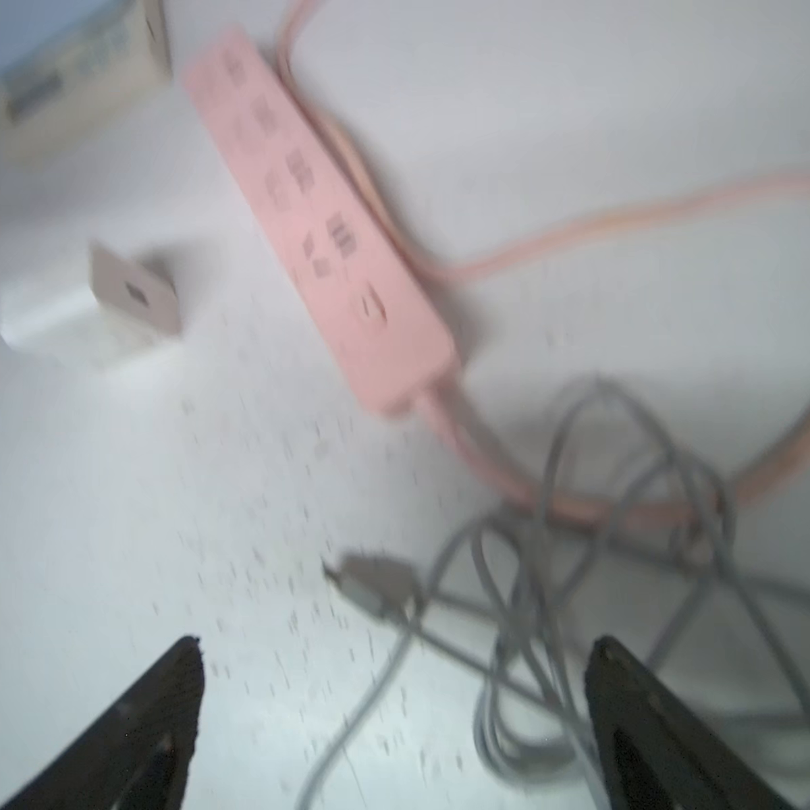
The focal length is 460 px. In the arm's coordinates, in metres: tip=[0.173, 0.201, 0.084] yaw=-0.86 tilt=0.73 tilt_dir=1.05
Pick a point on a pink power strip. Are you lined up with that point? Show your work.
Pink power strip: at (379, 322)
Going straight down, the gripper lands at: (459, 588)
Gap right in the picture ≈ -0.027 m
Gap up in the picture ≈ 0.099 m
Picture right, in the arm's axes = (cos(yaw), sin(yaw)) = (cos(-0.86), sin(-0.86)) = (0.652, -0.758)
Picture up, in the arm's axes = (-sin(yaw), cos(yaw)) = (0.758, 0.652)
Move = gap right * picture right + gap up * picture up = -0.027 * (0.652, -0.758) + 0.099 * (0.758, 0.652) = (0.057, 0.085) m
Target = tip + move = (0.173, 0.201) + (0.057, 0.085) = (0.230, 0.286) m
Distance to move = sqrt(0.057^2 + 0.085^2) = 0.102 m
Lined up (within 0.02 m)? 0.102 >= 0.02, so no
